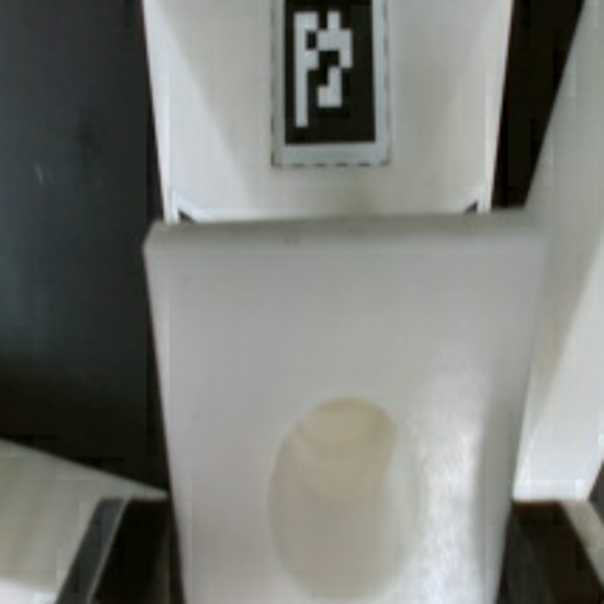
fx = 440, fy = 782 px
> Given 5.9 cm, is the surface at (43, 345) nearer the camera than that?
nope
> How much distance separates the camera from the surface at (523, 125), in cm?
around 12.1 cm
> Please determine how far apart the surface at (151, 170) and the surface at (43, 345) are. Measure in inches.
around 1.9 in
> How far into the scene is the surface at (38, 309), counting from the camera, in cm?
around 13.6 cm
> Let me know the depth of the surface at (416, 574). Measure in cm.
around 7.8 cm
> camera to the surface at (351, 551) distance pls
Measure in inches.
around 3.1 in
